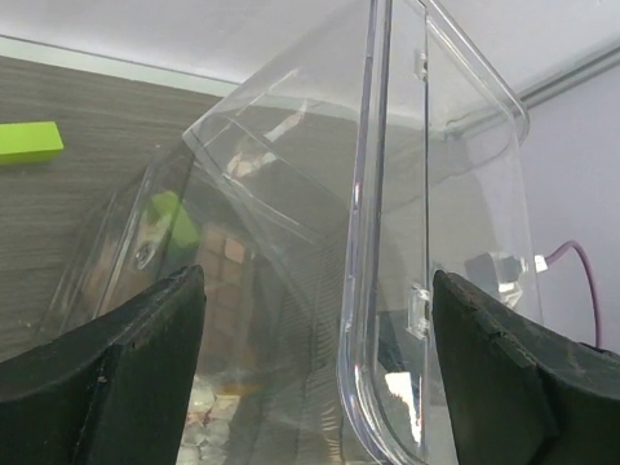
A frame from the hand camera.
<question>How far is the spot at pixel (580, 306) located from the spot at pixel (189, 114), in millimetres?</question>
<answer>about 736 mm</answer>
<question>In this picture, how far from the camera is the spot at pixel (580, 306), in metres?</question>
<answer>about 0.95 m</answer>
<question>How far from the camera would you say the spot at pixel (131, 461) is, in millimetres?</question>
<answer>about 96 mm</answer>
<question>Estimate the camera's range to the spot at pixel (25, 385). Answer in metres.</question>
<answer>about 0.07 m</answer>
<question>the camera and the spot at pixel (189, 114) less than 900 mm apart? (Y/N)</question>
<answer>Y</answer>
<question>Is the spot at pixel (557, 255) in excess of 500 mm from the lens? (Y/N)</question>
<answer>Y</answer>
